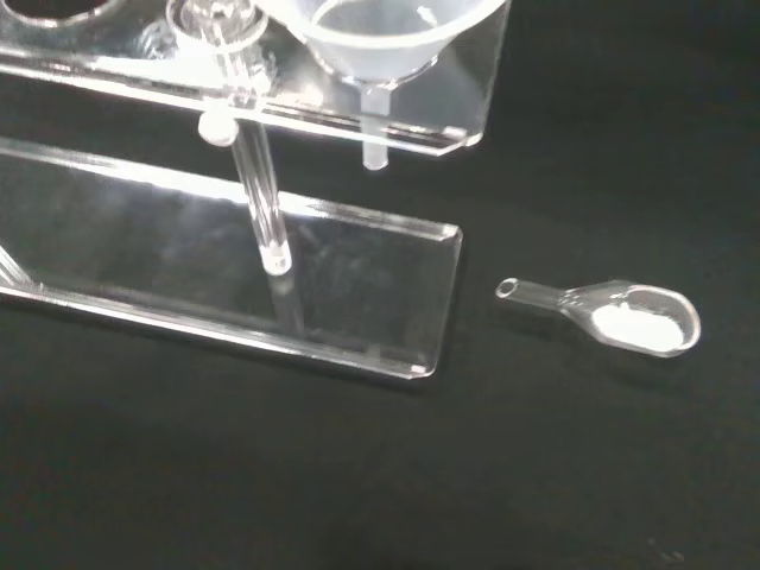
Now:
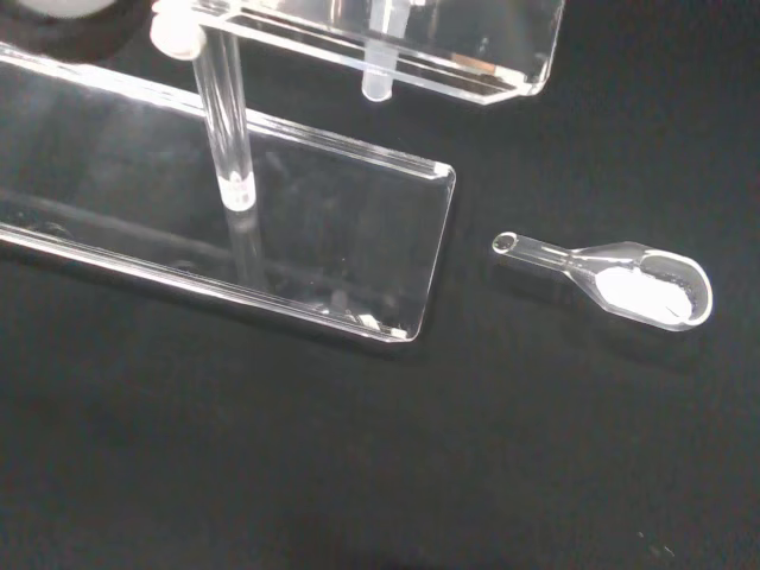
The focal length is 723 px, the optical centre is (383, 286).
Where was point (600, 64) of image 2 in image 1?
[584, 135]
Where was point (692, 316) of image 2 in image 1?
[683, 343]
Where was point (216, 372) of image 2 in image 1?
[262, 410]
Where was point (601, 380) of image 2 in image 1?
[602, 403]
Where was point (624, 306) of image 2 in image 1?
[618, 338]
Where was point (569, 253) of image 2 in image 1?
[564, 293]
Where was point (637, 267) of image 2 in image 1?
[624, 302]
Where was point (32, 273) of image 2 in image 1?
[109, 336]
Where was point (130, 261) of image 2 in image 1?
[187, 320]
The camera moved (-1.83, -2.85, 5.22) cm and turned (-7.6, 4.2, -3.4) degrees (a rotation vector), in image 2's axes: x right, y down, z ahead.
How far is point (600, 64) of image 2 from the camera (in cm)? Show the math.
Match in image 1: (584, 135)
Lens distortion: small
With the camera's turn undone = (584, 135) rotated by (7.6, -4.2, 3.4) degrees = (546, 46)
Disparity in x = 546 − 600 = -54 px
Pixels from centre = 546 − 383 = 163 px
Depth = (focal length × move right − pixels from centre × move ahead) ÷ disparity = (723 × (-1.83) − 163 × 5.22) ÷ (-54) = (-1323.09 − 850.86) ÷ (-54) = -2173.95 ÷ (-54) = 40.3 cm
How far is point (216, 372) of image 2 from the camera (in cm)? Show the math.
Match in image 1: (262, 410)
Lens distortion: small
With the camera's turn undone = (262, 410) rotated by (7.6, -4.2, 3.4) degrees = (204, 305)
Disparity in y = 305 − 372 = -67 px
Pixels from centre = 305 − 286 = 19 px
Depth = (focal length × move down − pixels from centre × move ahead) ÷ disparity = (723 × (-2.85) − 19 × 5.22) ÷ (-67) = (-2060.55 − 99.18) ÷ (-67) = -2159.73 ÷ (-67) = 32.2 cm
